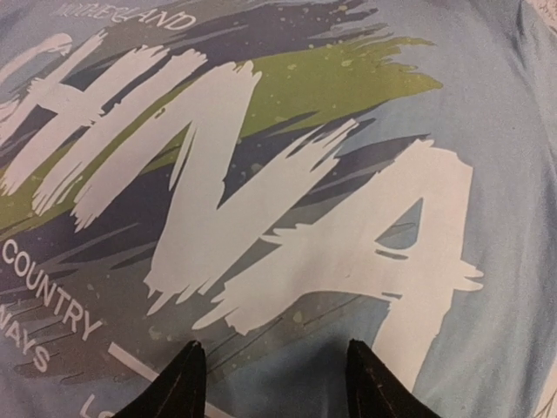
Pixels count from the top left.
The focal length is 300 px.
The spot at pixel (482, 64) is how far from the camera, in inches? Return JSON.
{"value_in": 5.3}
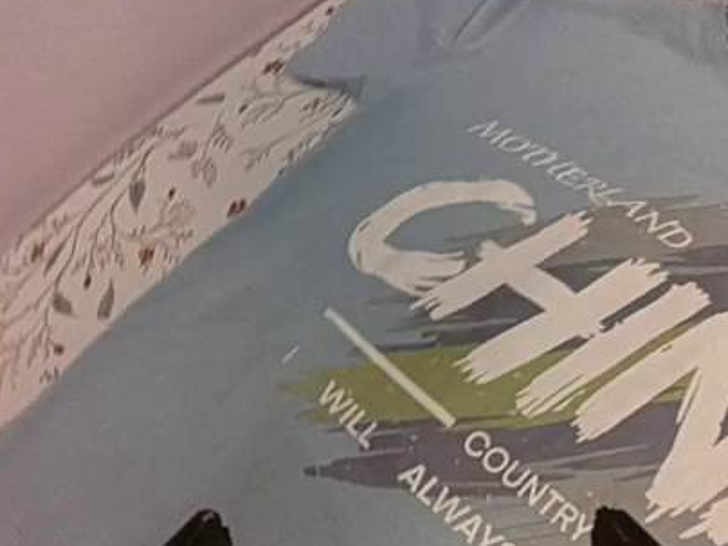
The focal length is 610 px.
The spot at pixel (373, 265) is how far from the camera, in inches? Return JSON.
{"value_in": 13.6}
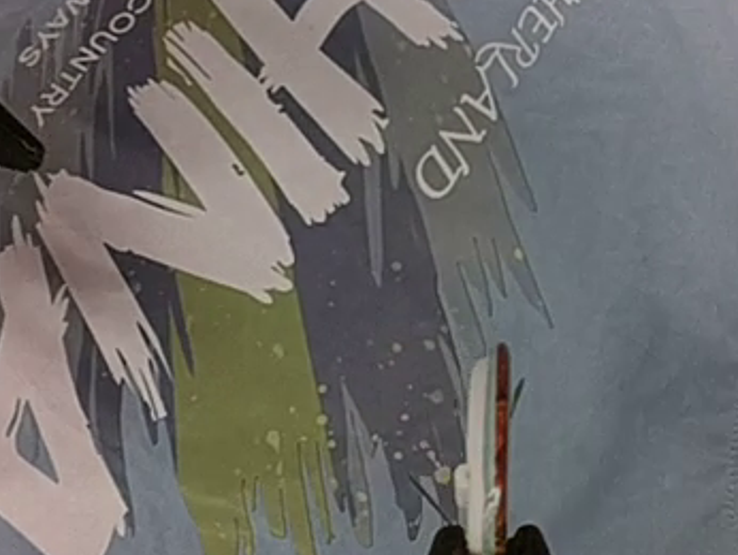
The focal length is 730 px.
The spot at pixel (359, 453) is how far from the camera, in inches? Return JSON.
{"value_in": 8.2}
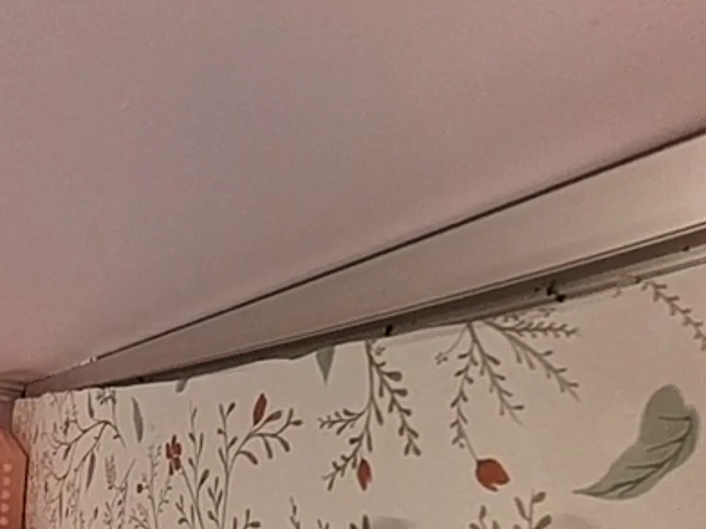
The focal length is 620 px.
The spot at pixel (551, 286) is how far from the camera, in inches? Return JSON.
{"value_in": 5.1}
